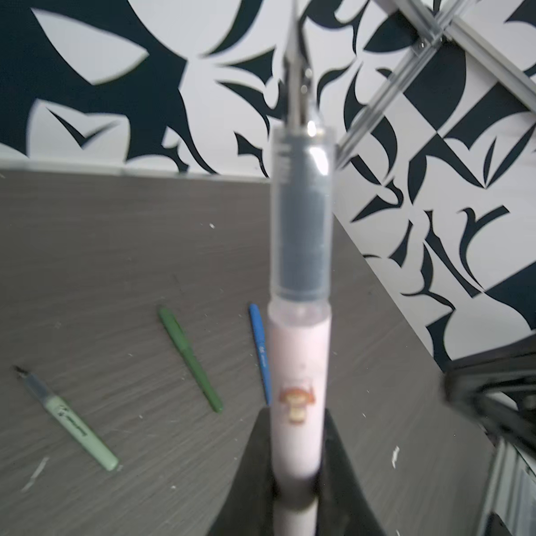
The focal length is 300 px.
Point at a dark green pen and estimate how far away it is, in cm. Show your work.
Position in the image: (166, 315)
Edges: (161, 307), (220, 412)
Size in the image = √((220 - 161)² + (412 - 307)²) = 120 px
Actual size ≈ 13.9 cm
Distance from the camera = focal length · actual size / size in the image = 300 · 13.9 / 120 = 34.8 cm
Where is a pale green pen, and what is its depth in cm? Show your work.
Position in the image: (53, 403)
Edges: (16, 366), (116, 467)
Size in the image = √((116 - 16)² + (467 - 366)²) = 142 px
Actual size ≈ 12.5 cm
Distance from the camera = focal length · actual size / size in the image = 300 · 12.5 / 142 = 26.4 cm
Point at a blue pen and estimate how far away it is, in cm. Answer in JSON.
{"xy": [252, 307], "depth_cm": 46.1}
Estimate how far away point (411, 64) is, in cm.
68.6
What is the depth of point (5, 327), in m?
0.287
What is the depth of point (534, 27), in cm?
55.7
